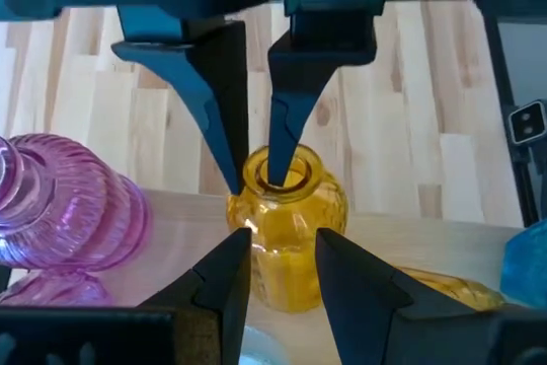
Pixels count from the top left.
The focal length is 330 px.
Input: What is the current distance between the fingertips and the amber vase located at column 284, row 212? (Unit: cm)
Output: 3.1 centimeters
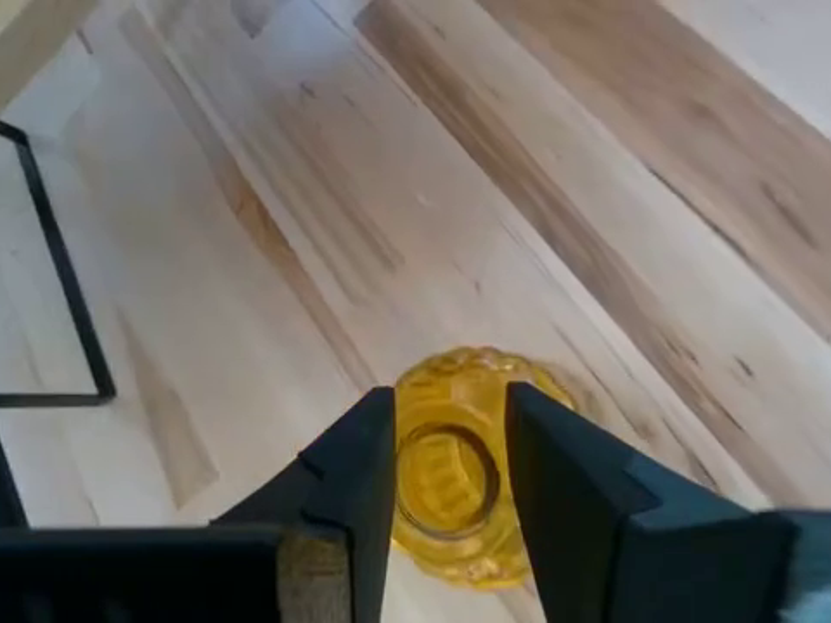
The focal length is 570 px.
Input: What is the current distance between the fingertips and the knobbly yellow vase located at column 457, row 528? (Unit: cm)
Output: 3.0 centimeters
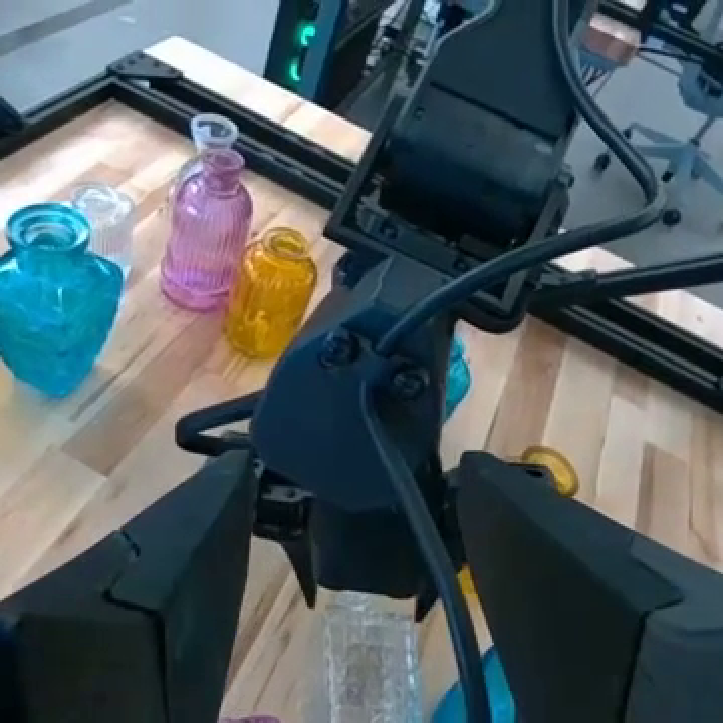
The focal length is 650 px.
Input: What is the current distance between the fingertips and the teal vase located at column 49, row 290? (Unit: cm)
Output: 32.3 centimeters
